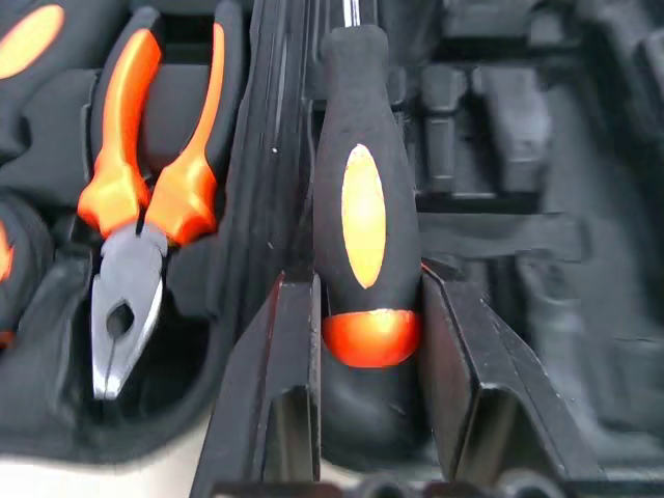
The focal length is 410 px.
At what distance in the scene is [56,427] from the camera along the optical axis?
0.330 ft

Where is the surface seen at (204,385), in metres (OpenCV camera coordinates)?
(-0.033, 0.035, 0.106)

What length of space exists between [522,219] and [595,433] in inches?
2.64

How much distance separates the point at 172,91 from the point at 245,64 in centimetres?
2.9

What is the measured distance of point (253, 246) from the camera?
0.117m

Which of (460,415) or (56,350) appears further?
(56,350)

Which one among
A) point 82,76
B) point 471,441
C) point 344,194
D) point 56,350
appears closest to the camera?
point 471,441

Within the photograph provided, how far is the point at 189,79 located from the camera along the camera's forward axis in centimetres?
15.2

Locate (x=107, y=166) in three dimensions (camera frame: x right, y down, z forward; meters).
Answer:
(-0.072, -0.027, 0.130)

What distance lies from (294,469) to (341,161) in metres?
0.062

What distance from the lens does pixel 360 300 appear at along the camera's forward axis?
81mm

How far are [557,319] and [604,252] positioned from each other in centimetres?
3.9

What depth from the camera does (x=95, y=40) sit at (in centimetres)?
15.4

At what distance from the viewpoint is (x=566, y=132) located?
6.01 inches

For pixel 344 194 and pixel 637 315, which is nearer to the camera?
pixel 344 194

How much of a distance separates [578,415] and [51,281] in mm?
148

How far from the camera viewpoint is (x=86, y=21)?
155 millimetres

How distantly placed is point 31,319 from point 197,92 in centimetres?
9.2

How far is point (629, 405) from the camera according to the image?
112 millimetres

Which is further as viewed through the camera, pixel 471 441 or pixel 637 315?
pixel 637 315

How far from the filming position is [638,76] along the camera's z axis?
0.143 metres

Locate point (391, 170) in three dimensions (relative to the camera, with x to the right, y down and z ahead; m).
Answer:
(0.013, -0.018, 0.090)

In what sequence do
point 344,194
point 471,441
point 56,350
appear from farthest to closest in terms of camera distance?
point 56,350, point 344,194, point 471,441
